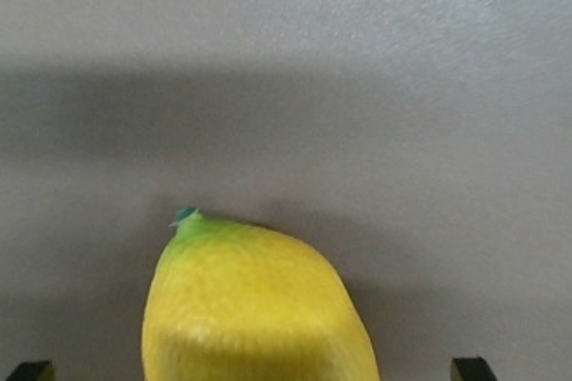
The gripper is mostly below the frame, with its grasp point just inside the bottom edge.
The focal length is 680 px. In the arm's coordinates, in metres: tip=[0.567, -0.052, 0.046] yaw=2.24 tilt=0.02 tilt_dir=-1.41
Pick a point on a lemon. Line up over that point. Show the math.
Lemon: pixel (263, 373)
Spot straight below the gripper: (255, 369)
Offset right in the image ~ 0.003 m
Offset up in the image ~ 0.002 m
Image right, in the arm's axes = (cos(yaw), sin(yaw)) = (cos(2.24), sin(2.24)) = (-0.620, 0.784)
Image up, in the arm's axes = (-sin(yaw), cos(yaw)) = (-0.784, -0.620)
Move = offset right * image right + offset up * image up = 0.003 * (-0.620, 0.784) + 0.002 * (-0.784, -0.620) = (-0.003, 0.001) m
Goal = tip + move = (0.567, -0.052) + (-0.003, 0.001) = (0.564, -0.051) m
Length of the move = sqrt((-0.003)**2 + 0.001**2) = 0.003 m
Lined up to begin with (within 0.02 m)? 0.003 < 0.02, so yes
